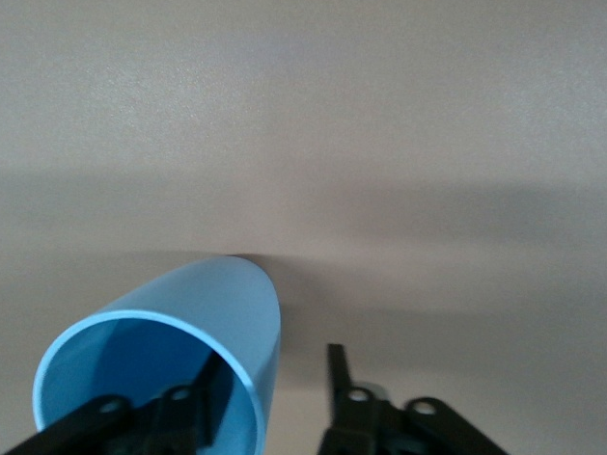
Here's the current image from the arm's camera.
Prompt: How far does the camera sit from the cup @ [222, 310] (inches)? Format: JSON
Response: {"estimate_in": 5}

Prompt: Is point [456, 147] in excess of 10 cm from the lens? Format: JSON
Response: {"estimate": true}

